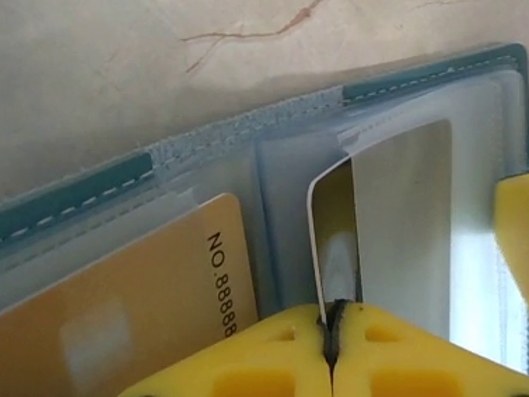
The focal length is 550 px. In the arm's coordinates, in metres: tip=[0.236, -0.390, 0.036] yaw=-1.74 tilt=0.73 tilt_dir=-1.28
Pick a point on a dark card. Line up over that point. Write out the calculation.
Dark card: pixel (337, 246)
Where the gripper would land: (291, 310)
Offset right in the image: about 0.010 m
Offset up in the image: about 0.011 m
Image right, in the arm's axes = (cos(yaw), sin(yaw)) = (cos(-1.74), sin(-1.74)) = (-0.168, -0.986)
Image up, in the arm's axes = (-sin(yaw), cos(yaw)) = (0.986, -0.168)
Move = offset right * image right + offset up * image up = 0.010 * (-0.168, -0.986) + 0.011 * (0.986, -0.168) = (0.009, -0.012) m
Target = tip + move = (0.236, -0.390) + (0.009, -0.012) = (0.245, -0.402) m
Distance to move = sqrt(0.009^2 + (-0.012)^2) = 0.015 m
Already lined up (within 0.02 m)? 0.015 < 0.02, so yes
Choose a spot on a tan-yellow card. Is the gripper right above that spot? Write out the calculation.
Tan-yellow card: pixel (73, 340)
Where the gripper would land: (291, 310)
Offset right in the image: about -0.038 m
Offset up in the image: about 0.009 m (measured parallel to the ground, though from here the point appears below the landing spot)
Image right, in the arm's axes = (cos(yaw), sin(yaw)) = (cos(-1.74), sin(-1.74)) = (-0.168, -0.986)
Image up, in the arm's axes = (-sin(yaw), cos(yaw)) = (0.986, -0.168)
Move = offset right * image right + offset up * image up = -0.038 * (-0.168, -0.986) + 0.009 * (0.986, -0.168) = (0.015, 0.036) m
Target = tip + move = (0.236, -0.390) + (0.015, 0.036) = (0.251, -0.354) m
Distance to move = sqrt(0.015^2 + 0.036^2) = 0.039 m
Lined up (within 0.02 m)? 0.039 >= 0.02, so no
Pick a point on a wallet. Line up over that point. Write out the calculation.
Wallet: pixel (435, 80)
Where the gripper would land: (291, 310)
Offset right in the image: about 0.042 m
Offset up in the image: about 0.041 m
Image right, in the arm's axes = (cos(yaw), sin(yaw)) = (cos(-1.74), sin(-1.74)) = (-0.168, -0.986)
Image up, in the arm's axes = (-sin(yaw), cos(yaw)) = (0.986, -0.168)
Move = offset right * image right + offset up * image up = 0.042 * (-0.168, -0.986) + 0.041 * (0.986, -0.168) = (0.033, -0.048) m
Target = tip + move = (0.236, -0.390) + (0.033, -0.048) = (0.269, -0.438) m
Distance to move = sqrt(0.033^2 + (-0.048)^2) = 0.058 m
Already lined up (within 0.02 m)? 0.058 >= 0.02, so no
